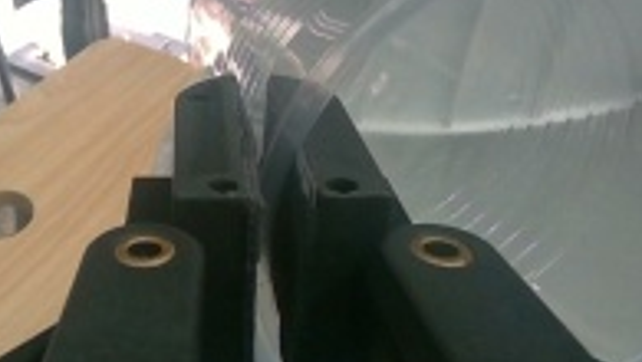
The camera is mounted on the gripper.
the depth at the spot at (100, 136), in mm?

565 mm

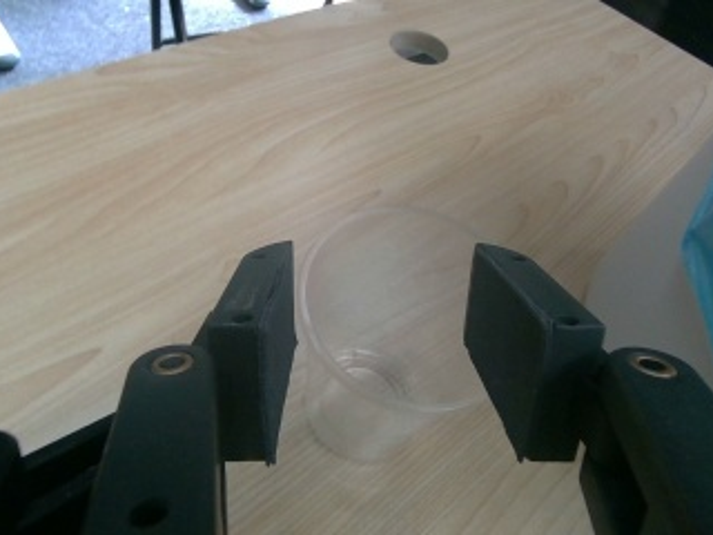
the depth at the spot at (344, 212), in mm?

281 mm

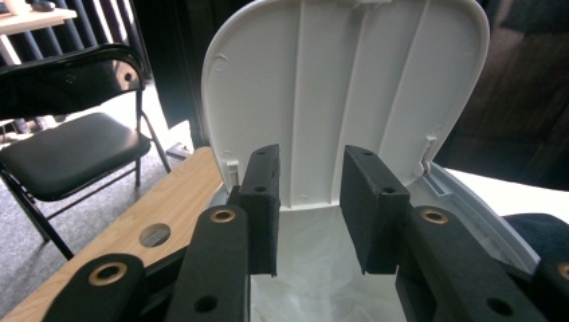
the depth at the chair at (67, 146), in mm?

935 mm

